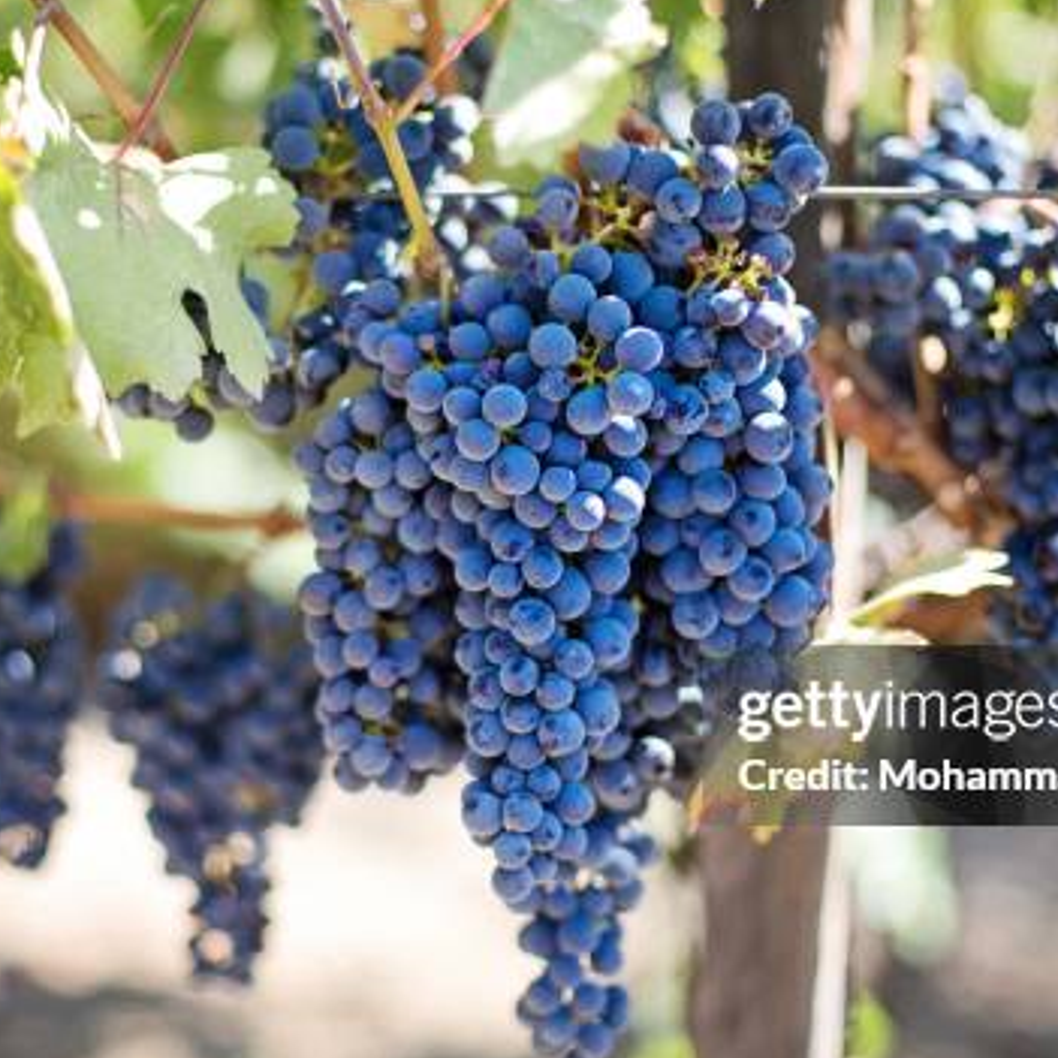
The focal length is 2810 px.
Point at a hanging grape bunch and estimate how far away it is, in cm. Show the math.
Position in the image: (215, 749)
Endpoints: (182, 586), (242, 981)
Span in pixels = √((242 - 182)² + (981 - 586)²) = 400 px
Real span ≈ 14.9 cm
Distance = focal length · real span / span in pixels = 2810 · 14.9 / 400 = 104.7 cm
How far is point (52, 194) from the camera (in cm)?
76.7
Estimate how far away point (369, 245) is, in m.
0.84
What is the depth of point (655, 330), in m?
0.78
